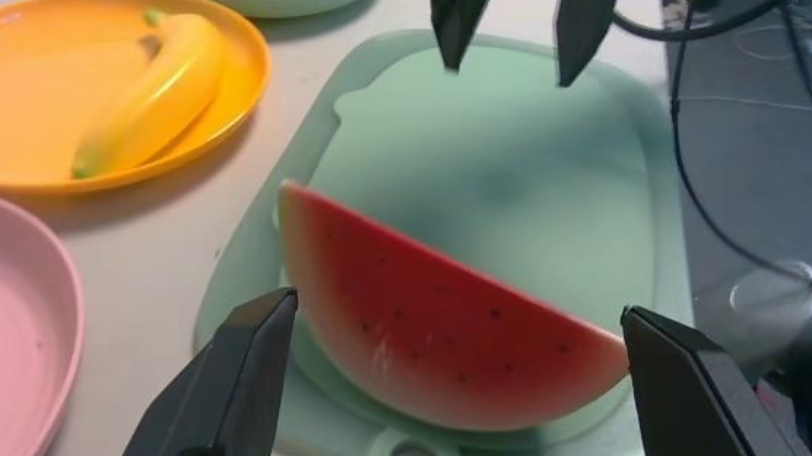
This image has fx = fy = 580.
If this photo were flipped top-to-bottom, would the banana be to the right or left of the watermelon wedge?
Left
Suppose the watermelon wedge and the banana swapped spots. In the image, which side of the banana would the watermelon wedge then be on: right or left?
Left
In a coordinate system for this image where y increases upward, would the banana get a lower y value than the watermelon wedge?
No
